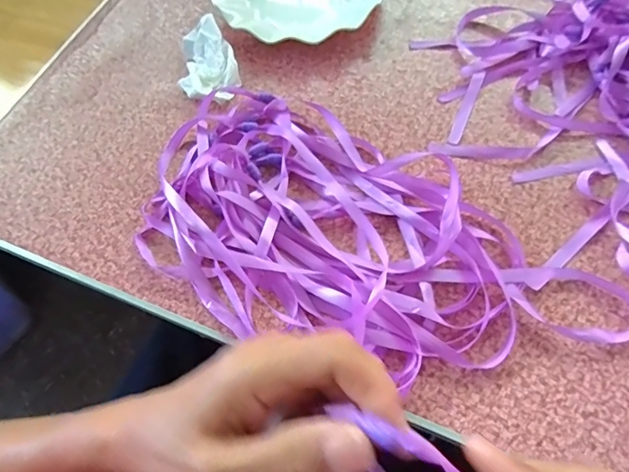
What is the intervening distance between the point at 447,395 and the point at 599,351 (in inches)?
4.36

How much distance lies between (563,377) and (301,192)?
23.4cm

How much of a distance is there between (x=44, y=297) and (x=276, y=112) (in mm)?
1001

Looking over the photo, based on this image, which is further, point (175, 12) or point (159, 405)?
point (175, 12)

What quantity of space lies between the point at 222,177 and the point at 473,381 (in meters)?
0.245

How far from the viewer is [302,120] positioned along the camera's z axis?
0.426 m

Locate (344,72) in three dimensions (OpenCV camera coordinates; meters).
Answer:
(0.030, -0.165, 0.451)

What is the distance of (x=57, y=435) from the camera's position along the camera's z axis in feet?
0.825

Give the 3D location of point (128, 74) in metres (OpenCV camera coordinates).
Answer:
(-0.195, -0.170, 0.454)

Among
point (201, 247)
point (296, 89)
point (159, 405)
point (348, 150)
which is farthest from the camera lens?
point (296, 89)

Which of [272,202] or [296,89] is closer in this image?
[272,202]

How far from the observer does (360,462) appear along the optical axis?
180 mm

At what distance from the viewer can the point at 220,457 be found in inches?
7.38

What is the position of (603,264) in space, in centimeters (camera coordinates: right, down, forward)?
(21.9, 2.1, 36.1)

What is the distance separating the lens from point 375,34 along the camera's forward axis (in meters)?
0.473

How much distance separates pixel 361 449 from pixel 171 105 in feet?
1.214

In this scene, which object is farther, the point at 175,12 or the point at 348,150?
the point at 175,12

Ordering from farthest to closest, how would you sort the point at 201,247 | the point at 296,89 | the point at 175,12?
the point at 175,12 → the point at 296,89 → the point at 201,247

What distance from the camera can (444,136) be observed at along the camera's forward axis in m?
0.415

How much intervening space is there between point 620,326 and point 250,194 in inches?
11.41

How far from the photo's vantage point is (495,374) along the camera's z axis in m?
0.327

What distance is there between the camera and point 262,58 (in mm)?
462

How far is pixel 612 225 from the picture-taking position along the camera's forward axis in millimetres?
370
